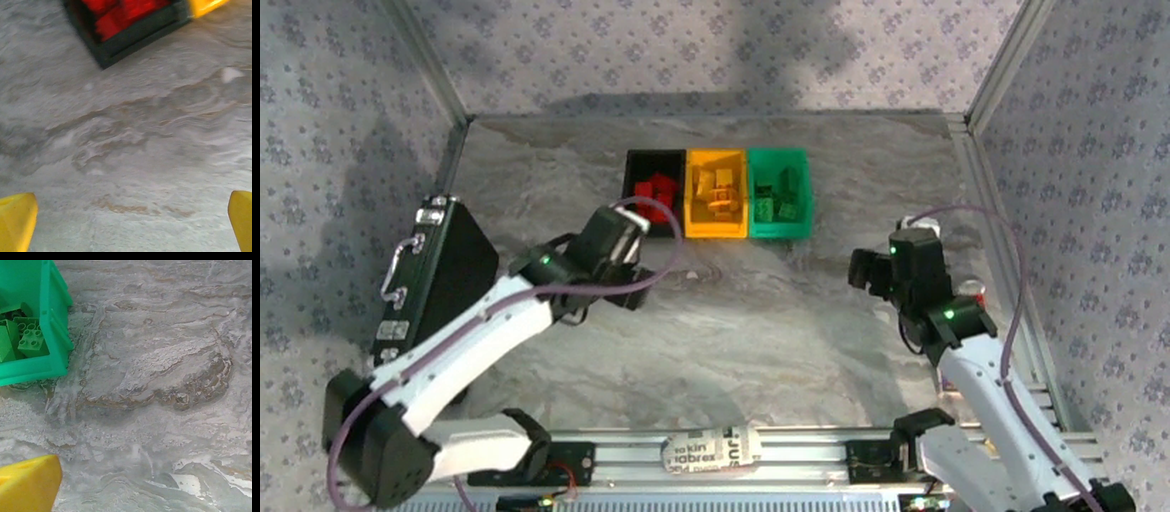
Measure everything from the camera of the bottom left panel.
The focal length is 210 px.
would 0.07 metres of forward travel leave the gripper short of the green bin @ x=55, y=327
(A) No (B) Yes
B
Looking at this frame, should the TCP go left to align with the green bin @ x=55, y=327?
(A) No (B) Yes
B
